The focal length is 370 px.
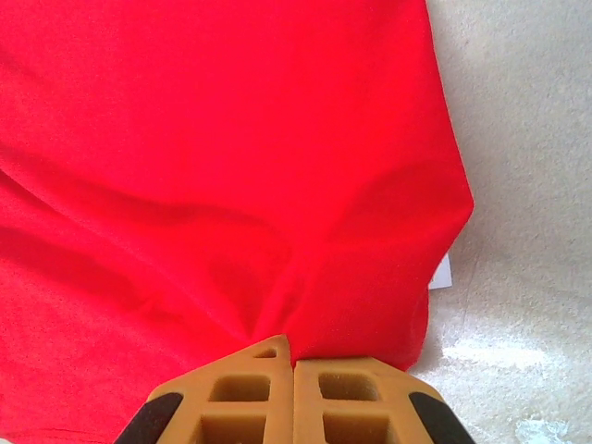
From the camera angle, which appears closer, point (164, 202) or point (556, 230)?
point (556, 230)

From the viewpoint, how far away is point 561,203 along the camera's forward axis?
10.7 centimetres

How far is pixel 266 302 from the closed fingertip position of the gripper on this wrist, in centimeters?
5.8

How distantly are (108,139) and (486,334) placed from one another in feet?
0.588

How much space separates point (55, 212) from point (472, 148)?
19.8cm

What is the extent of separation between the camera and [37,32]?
0.183 metres

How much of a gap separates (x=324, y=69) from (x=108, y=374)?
0.618 feet

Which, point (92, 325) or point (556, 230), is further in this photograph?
point (92, 325)

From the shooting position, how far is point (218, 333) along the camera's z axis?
0.162m

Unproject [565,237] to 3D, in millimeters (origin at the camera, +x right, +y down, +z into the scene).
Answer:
(81, 5, 107)

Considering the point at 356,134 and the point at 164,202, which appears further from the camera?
the point at 164,202

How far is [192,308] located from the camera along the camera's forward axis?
0.166m

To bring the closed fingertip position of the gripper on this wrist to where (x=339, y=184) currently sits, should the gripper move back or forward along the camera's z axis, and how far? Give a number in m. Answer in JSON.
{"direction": "forward", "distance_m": 0.036}

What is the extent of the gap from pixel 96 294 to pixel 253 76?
0.135 metres

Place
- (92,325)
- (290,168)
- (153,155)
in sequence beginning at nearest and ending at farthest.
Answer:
(290,168) → (153,155) → (92,325)

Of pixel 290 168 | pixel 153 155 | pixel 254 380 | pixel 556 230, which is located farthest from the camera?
pixel 153 155

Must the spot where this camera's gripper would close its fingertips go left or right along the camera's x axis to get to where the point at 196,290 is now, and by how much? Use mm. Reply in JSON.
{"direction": "left", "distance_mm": 43}

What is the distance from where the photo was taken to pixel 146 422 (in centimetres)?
5.6

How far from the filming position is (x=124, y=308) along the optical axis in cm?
17.9

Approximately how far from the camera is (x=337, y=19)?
123 mm

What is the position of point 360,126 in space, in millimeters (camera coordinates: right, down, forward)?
(23, -32, 126)

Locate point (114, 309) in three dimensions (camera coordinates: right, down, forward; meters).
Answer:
(-0.090, 0.045, 0.181)

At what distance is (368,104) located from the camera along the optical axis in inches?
4.87

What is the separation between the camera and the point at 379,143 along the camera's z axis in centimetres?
12.2

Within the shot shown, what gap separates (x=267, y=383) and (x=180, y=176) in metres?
0.110

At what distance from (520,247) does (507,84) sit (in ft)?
0.164

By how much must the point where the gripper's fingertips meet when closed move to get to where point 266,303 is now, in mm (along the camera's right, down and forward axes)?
(-12, 1, 57)
